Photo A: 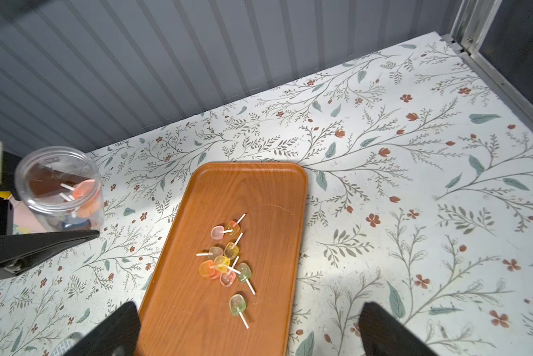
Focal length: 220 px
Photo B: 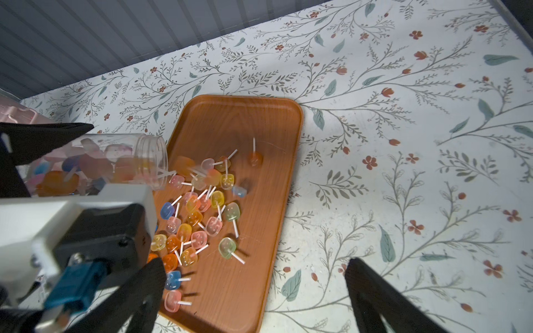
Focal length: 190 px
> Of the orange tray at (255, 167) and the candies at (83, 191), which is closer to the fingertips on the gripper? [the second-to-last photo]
candies
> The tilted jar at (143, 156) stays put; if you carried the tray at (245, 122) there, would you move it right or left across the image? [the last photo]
left
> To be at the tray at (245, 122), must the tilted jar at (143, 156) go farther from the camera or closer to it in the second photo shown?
farther
